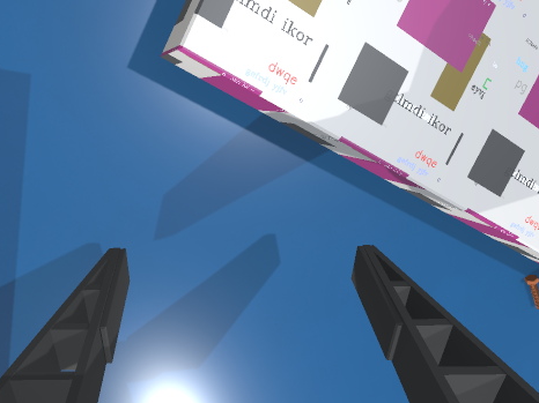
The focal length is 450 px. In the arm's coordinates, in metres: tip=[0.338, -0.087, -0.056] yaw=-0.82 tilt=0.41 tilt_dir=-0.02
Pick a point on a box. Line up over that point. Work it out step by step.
Box: at (418, 98)
Where the gripper would land: (217, 240)
Offset right in the image ~ 0.058 m
Offset up in the image ~ 0.047 m
Image right, in the arm's axes = (cos(yaw), sin(yaw)) = (cos(-0.82), sin(-0.82)) = (0.682, -0.731)
Image up, in the arm's axes = (-sin(yaw), cos(yaw)) = (0.731, 0.682)
Move = offset right * image right + offset up * image up = 0.058 * (0.682, -0.731) + 0.047 * (0.731, 0.682) = (0.074, -0.010) m
New position = tip + move = (0.338, -0.087) + (0.074, -0.010) = (0.412, -0.097) m
Length of the move = sqrt(0.074**2 + (-0.010)**2) = 0.075 m
Lined up to begin with (within 0.02 m)? 0.075 >= 0.02, so no
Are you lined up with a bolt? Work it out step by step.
Bolt: at (534, 290)
Where the gripper would land: (217, 240)
Offset right in the image ~ 0.151 m
Offset up in the image ~ -0.039 m
Image right, in the arm's axes = (cos(yaw), sin(yaw)) = (cos(-0.82), sin(-0.82)) = (0.682, -0.731)
Image up, in the arm's axes = (-sin(yaw), cos(yaw)) = (0.731, 0.682)
Move = offset right * image right + offset up * image up = 0.151 * (0.682, -0.731) + (-0.039) * (0.731, 0.682) = (0.074, -0.137) m
New position = tip + move = (0.338, -0.087) + (0.074, -0.137) = (0.412, -0.224) m
Length of the move = sqrt(0.074**2 + (-0.137)**2) = 0.156 m
Lined up (within 0.02 m)? 0.156 >= 0.02, so no
